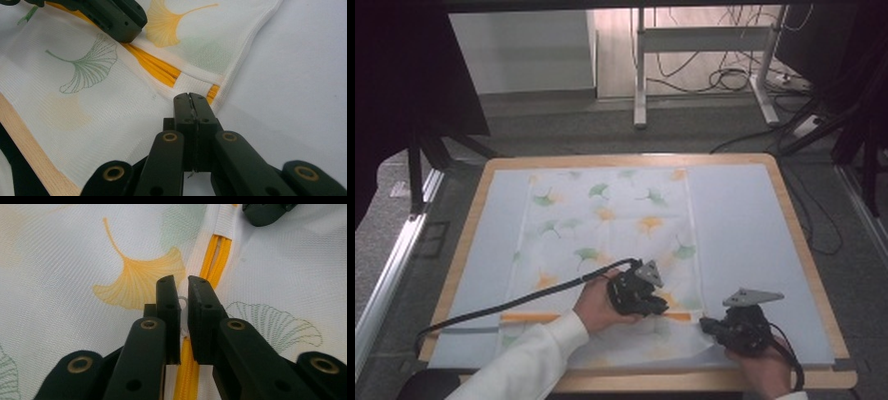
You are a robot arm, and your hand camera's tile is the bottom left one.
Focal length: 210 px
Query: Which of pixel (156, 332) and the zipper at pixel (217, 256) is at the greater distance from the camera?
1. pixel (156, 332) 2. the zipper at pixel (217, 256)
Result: 2
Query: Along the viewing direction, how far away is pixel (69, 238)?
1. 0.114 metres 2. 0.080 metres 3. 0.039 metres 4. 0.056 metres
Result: 1
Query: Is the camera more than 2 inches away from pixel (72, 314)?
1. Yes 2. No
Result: 1
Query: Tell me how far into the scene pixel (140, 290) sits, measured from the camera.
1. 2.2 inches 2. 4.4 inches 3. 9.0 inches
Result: 2
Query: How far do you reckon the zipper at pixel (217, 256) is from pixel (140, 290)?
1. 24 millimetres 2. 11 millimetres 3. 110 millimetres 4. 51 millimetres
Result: 4
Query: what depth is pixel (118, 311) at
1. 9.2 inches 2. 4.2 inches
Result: 2
